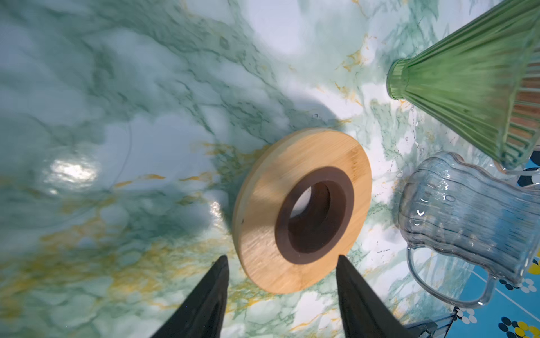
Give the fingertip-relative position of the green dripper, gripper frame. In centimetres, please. You'd move 9.9 centimetres to the right, 7.6 centimetres up and 4.1 centimetres forward.
